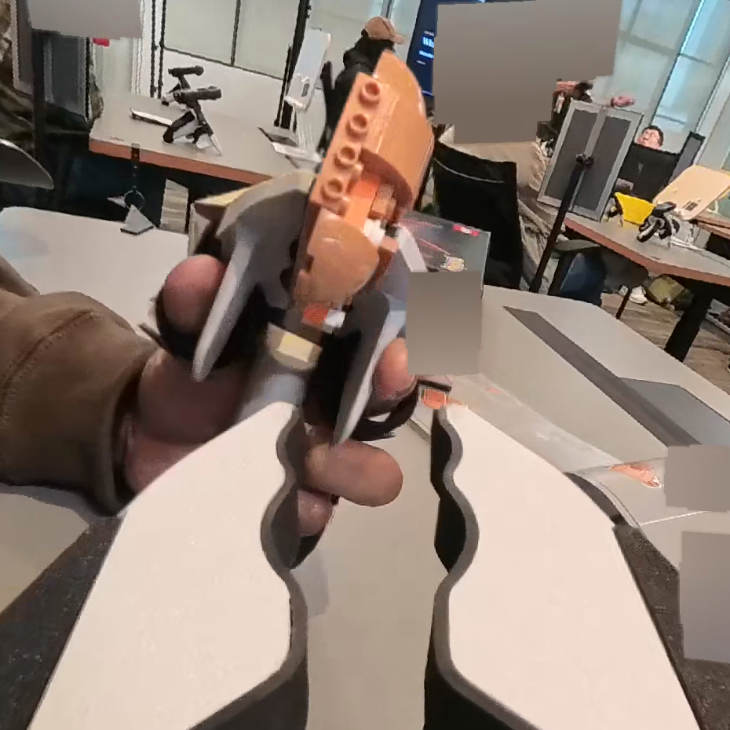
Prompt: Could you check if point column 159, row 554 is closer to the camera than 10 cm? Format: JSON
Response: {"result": true}

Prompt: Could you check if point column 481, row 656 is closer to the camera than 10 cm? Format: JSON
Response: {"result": true}

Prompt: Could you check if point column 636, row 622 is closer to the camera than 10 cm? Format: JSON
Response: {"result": true}

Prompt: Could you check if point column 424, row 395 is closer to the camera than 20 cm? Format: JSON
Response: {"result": false}

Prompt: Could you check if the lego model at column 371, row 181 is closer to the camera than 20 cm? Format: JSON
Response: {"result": true}

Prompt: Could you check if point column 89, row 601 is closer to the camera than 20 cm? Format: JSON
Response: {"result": true}

